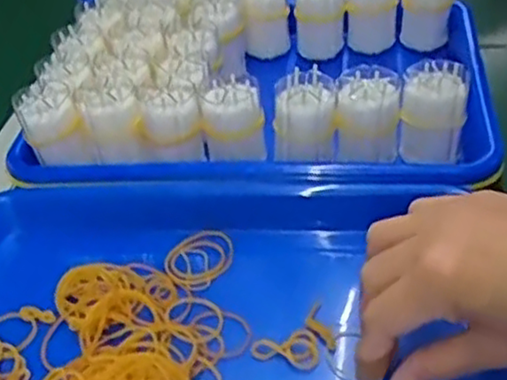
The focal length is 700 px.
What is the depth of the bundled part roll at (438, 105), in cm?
45.4
